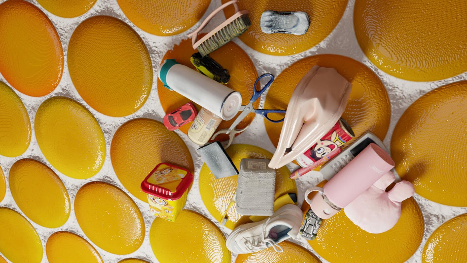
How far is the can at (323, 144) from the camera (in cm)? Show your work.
Opposite edges: (302, 167), (348, 124)
Real size ≈ 14.1 cm
Size in pixels = sqrt((348 - 302)^2 + (167 - 124)^2) = 63 px
Focal length ≈ 330 px
Distance from the camera = focal length * real size / size in pixels = 330 * 14.1 / 63 = 73.9 cm
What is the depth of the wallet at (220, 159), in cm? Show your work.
Opposite edges: (208, 143), (228, 176)
Real size ≈ 9.7 cm
Size in pixels = sqrt((228 - 208)^2 + (176 - 143)^2) = 39 px
Distance from the camera = focal length * real size / size in pixels = 330 * 9.7 / 39 = 82.1 cm
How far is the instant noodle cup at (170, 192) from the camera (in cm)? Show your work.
Opposite edges: (173, 164), (156, 216)
Real size ≈ 14.8 cm
Size in pixels = sqrt((173 - 156)^2 + (216 - 164)^2) = 55 px
Distance from the camera = focal length * real size / size in pixels = 330 * 14.8 / 55 = 88.8 cm
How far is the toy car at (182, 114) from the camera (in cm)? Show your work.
Opposite edges: (164, 125), (195, 108)
Real size ≈ 9.1 cm
Size in pixels = sqrt((195 - 164)^2 + (125 - 108)^2) = 35 px
Distance from the camera = focal length * real size / size in pixels = 330 * 9.1 / 35 = 85.8 cm
